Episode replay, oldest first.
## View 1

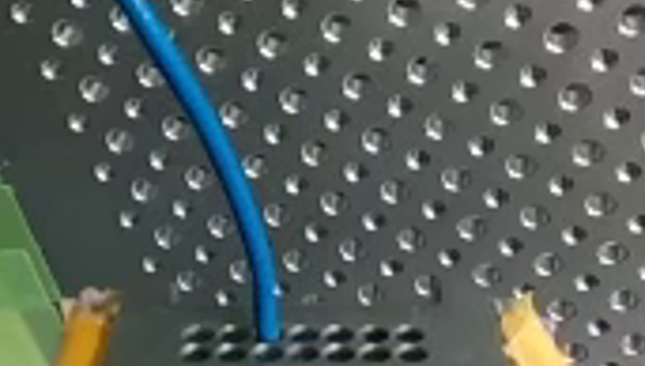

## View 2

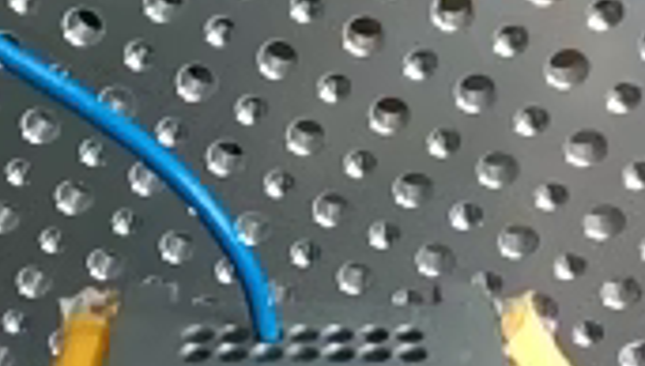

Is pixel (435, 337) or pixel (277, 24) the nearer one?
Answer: Comparing how far pixel (435, 337) and pixel (277, 24) are from the camera, the nearer is pixel (435, 337).
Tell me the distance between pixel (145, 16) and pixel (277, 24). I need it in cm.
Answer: A straight line from pixel (145, 16) to pixel (277, 24) would be 3.0 cm long.
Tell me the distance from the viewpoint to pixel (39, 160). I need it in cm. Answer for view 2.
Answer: From the lens, pixel (39, 160) is about 27.1 cm away.
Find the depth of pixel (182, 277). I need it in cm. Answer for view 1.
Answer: Pixel (182, 277) appears at a camera distance of 39.4 cm.
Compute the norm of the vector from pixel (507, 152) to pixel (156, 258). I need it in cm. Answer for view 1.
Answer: Pixel (507, 152) and pixel (156, 258) are 12.6 cm apart.
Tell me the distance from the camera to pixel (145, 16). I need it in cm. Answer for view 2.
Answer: The depth at pixel (145, 16) is 25.2 cm.
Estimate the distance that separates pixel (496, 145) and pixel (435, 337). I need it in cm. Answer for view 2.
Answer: The actual distance between pixel (496, 145) and pixel (435, 337) is close to 14.8 cm.
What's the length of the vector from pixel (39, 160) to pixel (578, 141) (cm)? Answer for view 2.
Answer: The Euclidean distance from pixel (39, 160) to pixel (578, 141) measures 12.8 cm.
